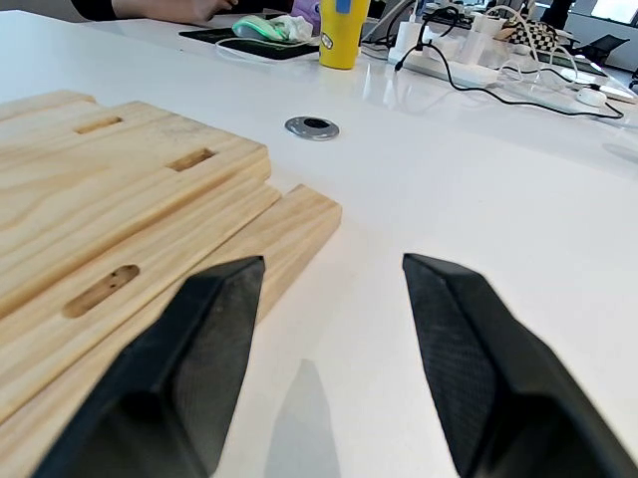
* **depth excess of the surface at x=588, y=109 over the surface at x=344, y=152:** 28cm
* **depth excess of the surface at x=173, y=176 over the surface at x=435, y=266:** 10cm
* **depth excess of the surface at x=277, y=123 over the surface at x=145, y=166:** 15cm
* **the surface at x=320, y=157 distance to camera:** 29cm
